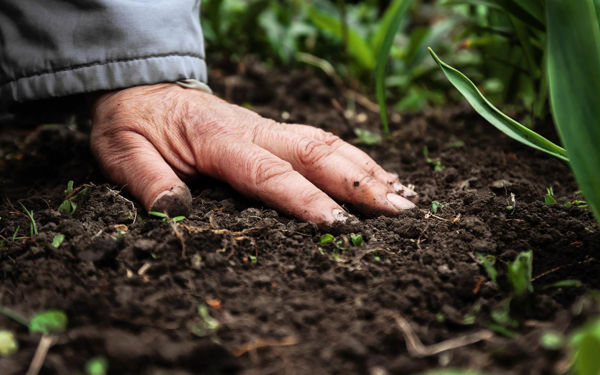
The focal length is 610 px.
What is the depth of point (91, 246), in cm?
32.0
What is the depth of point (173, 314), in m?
0.281
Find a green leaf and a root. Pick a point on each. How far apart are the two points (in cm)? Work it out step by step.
Green leaf: at (497, 114), depth ≈ 33.8 cm
Root: at (438, 346), depth ≈ 26.8 cm
Offset across the image ≈ 12.1 cm
Depth offset = 33.8 - 26.8 = 7.0 cm
Distance = sqrt(offset across the image^2 + depth offset^2) = sqrt(12.1^2 + 7.0^2) = 14.0 cm
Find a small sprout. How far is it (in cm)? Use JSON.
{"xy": [521, 273], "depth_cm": 29.0}
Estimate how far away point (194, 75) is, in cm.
45.4
